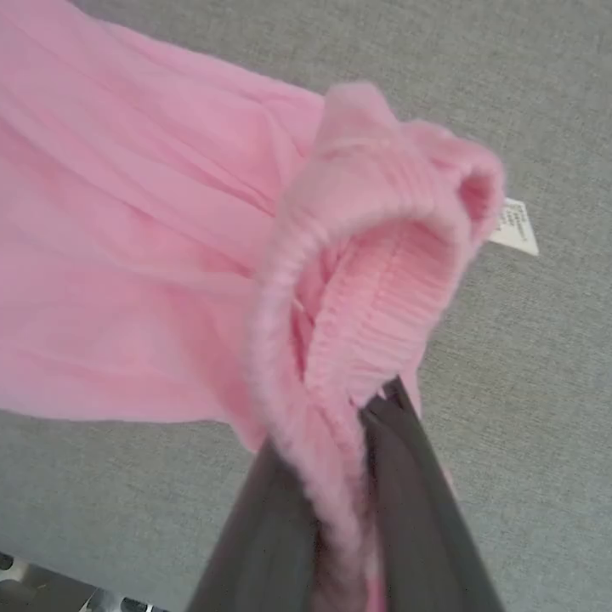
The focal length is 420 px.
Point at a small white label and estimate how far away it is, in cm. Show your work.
Location: (515, 228)
Edge pixels: (513, 248), (526, 207)
Size in pixels = sqrt((526 - 513)**2 + (248 - 207)**2) = 43 px
True size ~ 1.7 cm
Depth = focal length * true size / size in pixels = 420 * 1.7 / 43 = 16.6 cm
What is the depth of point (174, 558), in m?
0.18
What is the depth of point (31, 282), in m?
0.16
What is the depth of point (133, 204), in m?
0.16
